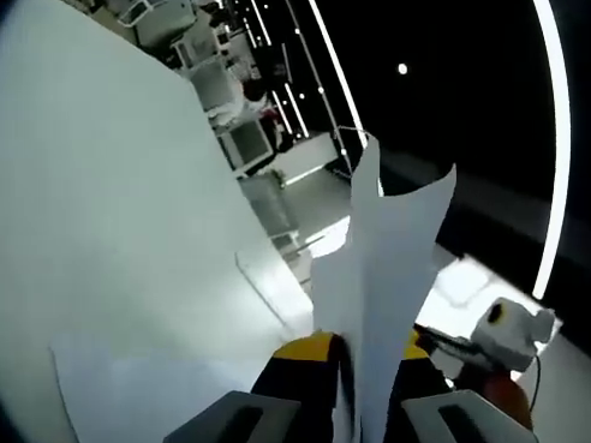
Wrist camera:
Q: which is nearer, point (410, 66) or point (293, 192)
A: Point (410, 66).
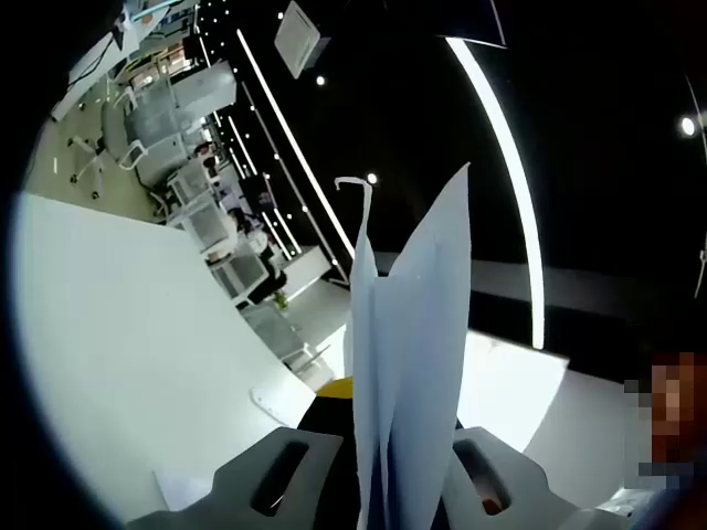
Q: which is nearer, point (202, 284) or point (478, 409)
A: Point (202, 284).
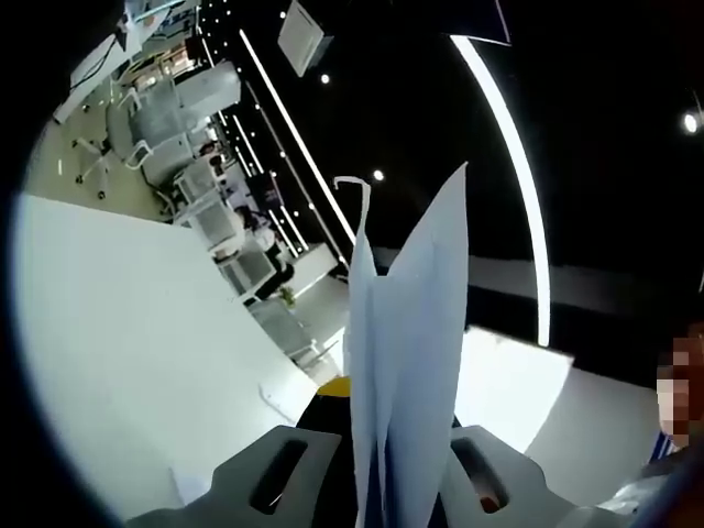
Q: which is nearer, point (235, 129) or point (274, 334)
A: Point (274, 334).
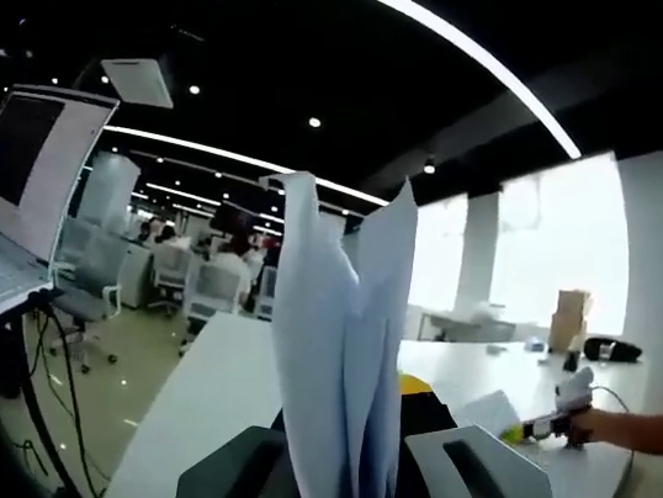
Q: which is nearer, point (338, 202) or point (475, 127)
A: Point (475, 127).
